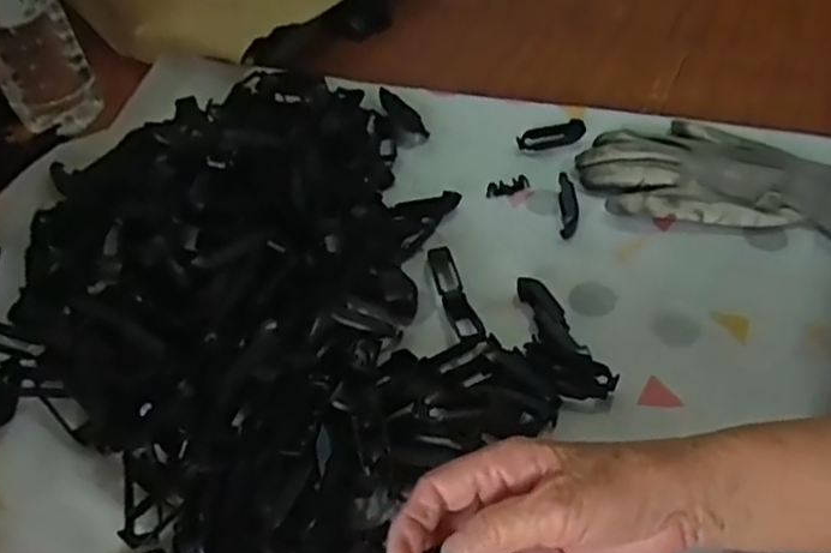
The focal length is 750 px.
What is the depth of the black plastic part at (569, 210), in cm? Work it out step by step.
Endpoints: (565, 172), (569, 238)
Physical size ≈ 5.1 cm
Size in the image = sqrt((569 - 565)^2 + (238 - 172)^2) = 66 px
Distance from the camera = focal length * physical size / size in the image = 750 * 5.1 / 66 = 58.0 cm
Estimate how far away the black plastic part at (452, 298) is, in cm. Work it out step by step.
Endpoints: (432, 248), (471, 336)
Physical size ≈ 6.6 cm
Size in the image = sqrt((471 - 432)^2 + (336 - 248)^2) = 96 px
Distance from the camera = focal length * physical size / size in the image = 750 * 6.6 / 96 = 51.6 cm
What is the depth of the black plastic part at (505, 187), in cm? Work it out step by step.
Endpoints: (485, 193), (528, 181)
Physical size ≈ 3.5 cm
Size in the image = sqrt((528 - 485)^2 + (193 - 181)^2) = 45 px
Distance from the camera = focal length * physical size / size in the image = 750 * 3.5 / 45 = 58.3 cm
